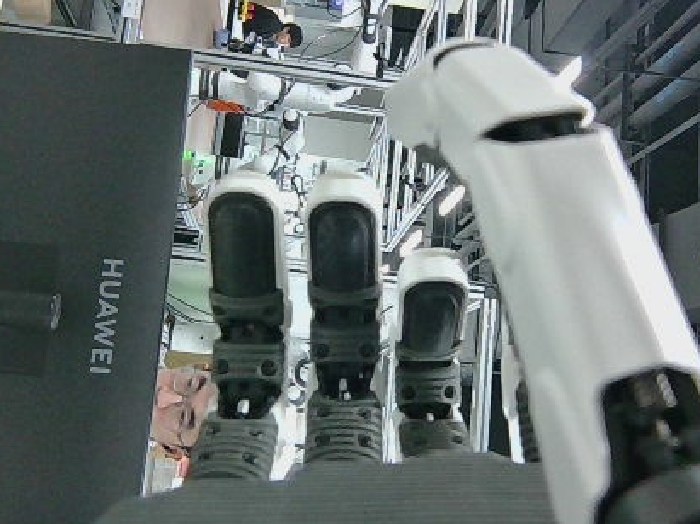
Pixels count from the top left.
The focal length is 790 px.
camera distance the surface at (174,142) minus the surface at (692,468) (centimeters) = 68
Euclidean distance the surface at (174,142) to the surface at (17,470) (centimeters) = 34
farther from viewpoint the surface at (60,116) vs the surface at (556,172) = surface at (60,116)
